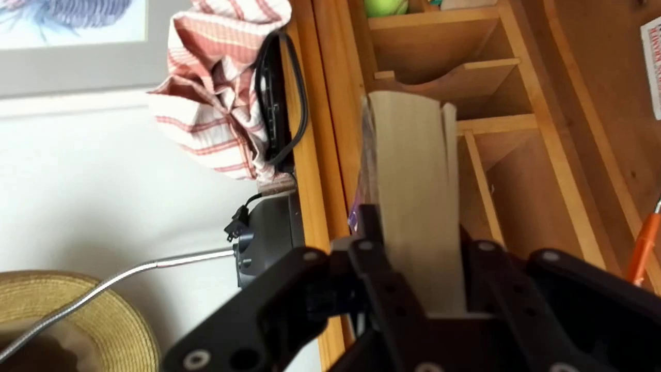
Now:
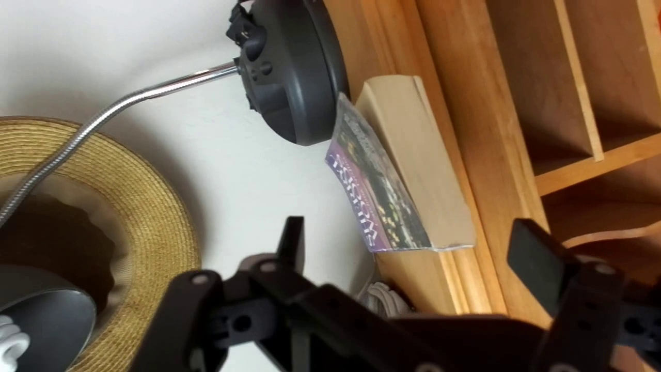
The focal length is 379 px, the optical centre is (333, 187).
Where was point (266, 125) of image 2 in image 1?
hidden
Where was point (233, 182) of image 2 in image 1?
hidden
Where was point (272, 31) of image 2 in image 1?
[258, 232]
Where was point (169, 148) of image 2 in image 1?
[171, 306]
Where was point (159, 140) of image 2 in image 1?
[165, 297]
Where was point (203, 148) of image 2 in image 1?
[199, 309]
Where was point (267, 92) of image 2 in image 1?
[248, 278]
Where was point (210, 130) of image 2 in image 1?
[209, 294]
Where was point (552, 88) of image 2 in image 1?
hidden
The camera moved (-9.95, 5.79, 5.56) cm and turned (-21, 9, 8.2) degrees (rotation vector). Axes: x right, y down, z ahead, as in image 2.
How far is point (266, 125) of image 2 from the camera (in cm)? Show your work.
Match in image 1: hidden, so can't triangulate
Depth by eye ≈ 50.8 cm
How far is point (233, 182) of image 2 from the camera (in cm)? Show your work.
Match in image 1: hidden, so can't triangulate
Depth by eye ≈ 50.2 cm
